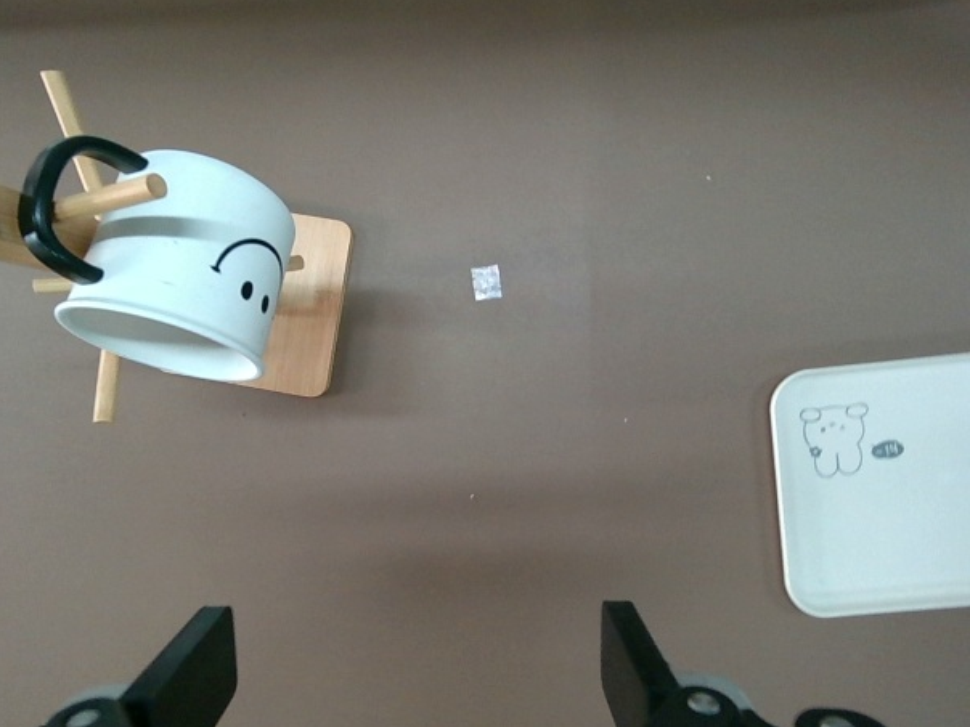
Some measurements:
Question: right of the claw: the cup @ (177, 263)?
Answer: No.

Question: How much does the wrist need to advance for the fingertips to be even with the cup @ (177, 263) in inches?
Answer: Around 4.1 inches.

Question: Seen from my wrist camera, is the cup @ (177, 263) above or below my line, and how far in inches?
Answer: 4.1 inches up.

